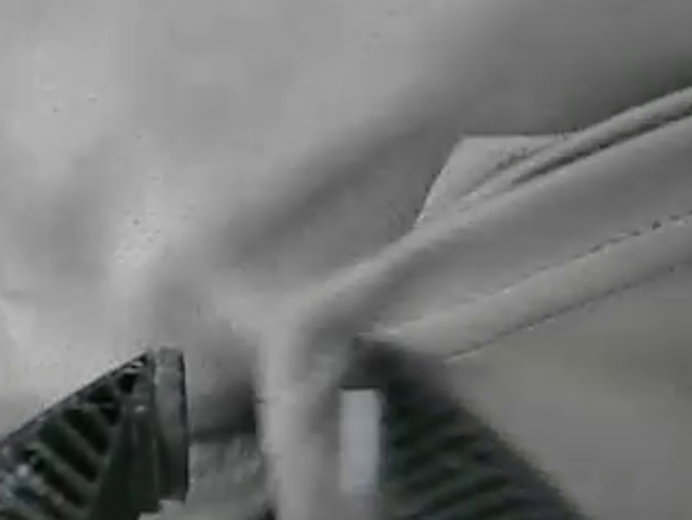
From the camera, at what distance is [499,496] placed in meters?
0.117

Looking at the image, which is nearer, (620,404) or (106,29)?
(106,29)

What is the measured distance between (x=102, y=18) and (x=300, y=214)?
41mm

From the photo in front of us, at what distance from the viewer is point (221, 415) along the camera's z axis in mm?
161

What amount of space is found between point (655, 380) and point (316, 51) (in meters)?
0.077

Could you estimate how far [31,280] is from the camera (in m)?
0.151

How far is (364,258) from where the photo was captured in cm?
15.2

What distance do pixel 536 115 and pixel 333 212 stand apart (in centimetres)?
3.2

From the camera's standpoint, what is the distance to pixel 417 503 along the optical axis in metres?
0.117

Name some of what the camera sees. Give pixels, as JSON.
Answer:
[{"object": "cloth", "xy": [303, 459]}]

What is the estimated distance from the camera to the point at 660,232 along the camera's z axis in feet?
0.506

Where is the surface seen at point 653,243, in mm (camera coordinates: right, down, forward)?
(45, -3, 155)

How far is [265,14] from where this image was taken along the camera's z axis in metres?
0.138

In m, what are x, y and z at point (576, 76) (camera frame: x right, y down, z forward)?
(0.032, -0.026, 0.144)

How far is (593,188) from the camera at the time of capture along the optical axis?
0.147 metres

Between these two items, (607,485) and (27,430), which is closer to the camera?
(27,430)

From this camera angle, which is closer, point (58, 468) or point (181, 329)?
point (58, 468)

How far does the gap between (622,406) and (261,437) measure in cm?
5.9
